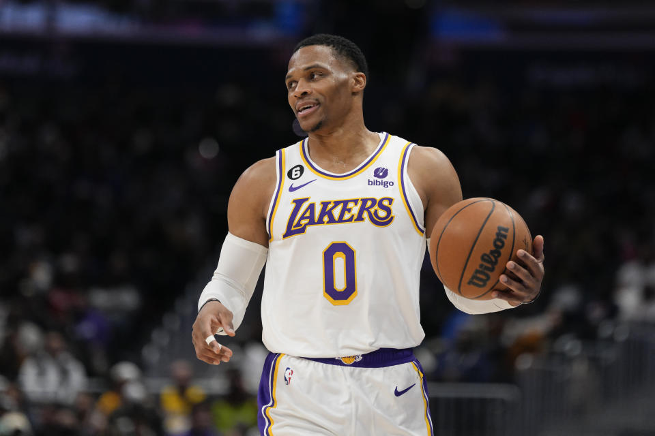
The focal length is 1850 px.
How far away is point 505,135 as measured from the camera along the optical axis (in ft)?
113

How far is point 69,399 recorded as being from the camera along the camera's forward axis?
780 inches

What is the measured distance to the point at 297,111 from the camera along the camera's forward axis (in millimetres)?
8656

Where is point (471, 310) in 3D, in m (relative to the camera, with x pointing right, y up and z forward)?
(0.66, -0.42, 8.41)

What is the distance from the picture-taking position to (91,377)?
2194 cm

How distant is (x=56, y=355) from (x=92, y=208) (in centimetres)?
863

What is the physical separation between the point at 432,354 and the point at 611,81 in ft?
48.0

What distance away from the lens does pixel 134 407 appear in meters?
18.4

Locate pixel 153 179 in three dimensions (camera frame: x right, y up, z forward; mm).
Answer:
(-2969, 657, 31437)

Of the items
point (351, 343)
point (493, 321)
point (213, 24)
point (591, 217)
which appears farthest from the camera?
point (213, 24)

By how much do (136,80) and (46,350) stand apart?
1609 cm

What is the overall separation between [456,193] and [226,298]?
3.81ft

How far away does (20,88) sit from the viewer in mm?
35562

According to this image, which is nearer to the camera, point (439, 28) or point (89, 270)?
point (89, 270)

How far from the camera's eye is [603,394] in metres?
22.4

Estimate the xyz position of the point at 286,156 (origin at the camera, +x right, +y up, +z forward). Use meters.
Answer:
(-0.20, 0.29, 8.81)

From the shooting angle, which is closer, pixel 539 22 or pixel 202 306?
pixel 202 306

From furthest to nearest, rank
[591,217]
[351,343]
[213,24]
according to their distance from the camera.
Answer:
[213,24]
[591,217]
[351,343]

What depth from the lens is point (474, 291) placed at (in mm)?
7785

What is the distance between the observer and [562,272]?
2672 cm

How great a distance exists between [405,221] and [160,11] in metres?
27.5

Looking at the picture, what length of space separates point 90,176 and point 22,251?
13.0 ft
